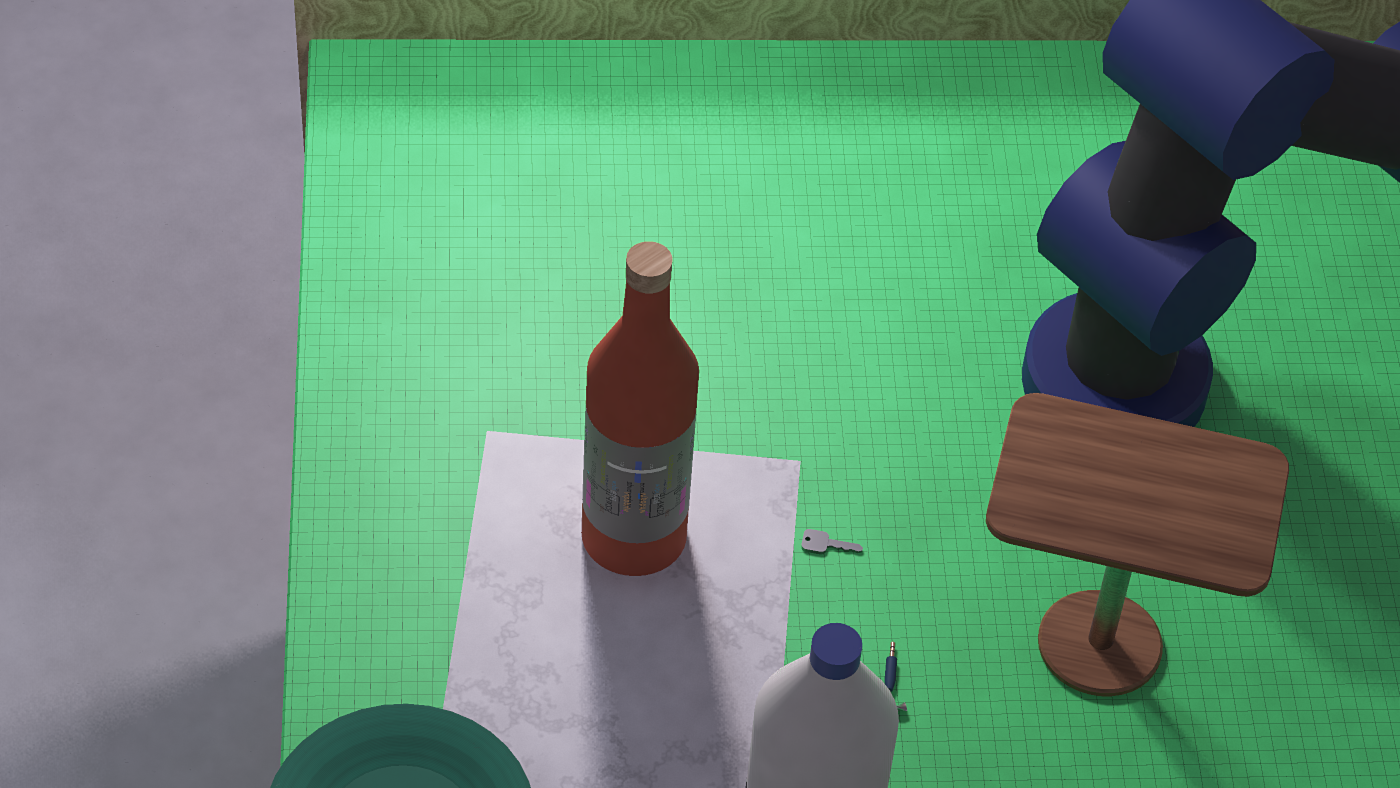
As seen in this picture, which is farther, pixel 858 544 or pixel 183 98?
pixel 183 98

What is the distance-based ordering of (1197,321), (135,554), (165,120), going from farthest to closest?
(165,120), (135,554), (1197,321)

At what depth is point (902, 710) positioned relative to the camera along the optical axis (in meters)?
2.27

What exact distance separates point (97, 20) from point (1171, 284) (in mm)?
1891

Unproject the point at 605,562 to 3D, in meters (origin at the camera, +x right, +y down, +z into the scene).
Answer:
(-0.067, 0.120, 2.327)

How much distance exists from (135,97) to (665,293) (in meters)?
1.75

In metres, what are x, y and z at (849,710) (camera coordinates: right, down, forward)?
(0.089, 0.188, 1.945)

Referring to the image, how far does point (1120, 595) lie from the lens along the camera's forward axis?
225.0 cm

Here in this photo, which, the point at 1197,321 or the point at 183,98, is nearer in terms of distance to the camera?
the point at 1197,321

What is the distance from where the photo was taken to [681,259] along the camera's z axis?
2.52m

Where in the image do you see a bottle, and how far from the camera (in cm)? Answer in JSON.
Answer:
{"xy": [639, 427], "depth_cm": 219.6}

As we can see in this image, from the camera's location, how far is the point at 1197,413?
2.42 m

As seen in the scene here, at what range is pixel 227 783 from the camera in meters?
3.18

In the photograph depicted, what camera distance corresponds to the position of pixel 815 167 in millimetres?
2584

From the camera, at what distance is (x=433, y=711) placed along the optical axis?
2227 millimetres

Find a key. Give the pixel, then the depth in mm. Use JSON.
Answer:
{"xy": [824, 542], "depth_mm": 2353}

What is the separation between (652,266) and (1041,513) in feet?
1.00

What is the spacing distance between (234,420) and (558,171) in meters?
0.99

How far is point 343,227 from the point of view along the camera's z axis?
2522mm
